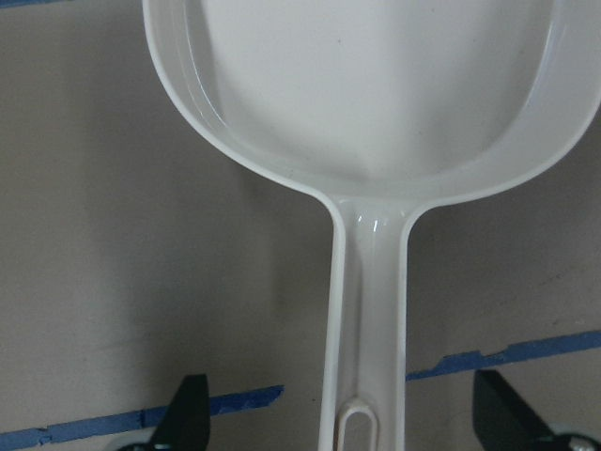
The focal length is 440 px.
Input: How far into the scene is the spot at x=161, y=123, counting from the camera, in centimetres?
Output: ~23.8 cm
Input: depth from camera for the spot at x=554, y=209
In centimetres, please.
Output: ~24.4 cm
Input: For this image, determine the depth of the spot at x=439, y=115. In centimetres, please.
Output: ~24.0 cm
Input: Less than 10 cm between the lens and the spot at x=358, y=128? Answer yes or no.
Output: no
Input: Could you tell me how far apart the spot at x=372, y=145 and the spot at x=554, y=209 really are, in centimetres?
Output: ~10.9 cm
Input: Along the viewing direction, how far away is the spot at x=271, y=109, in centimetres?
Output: ~23.7 cm
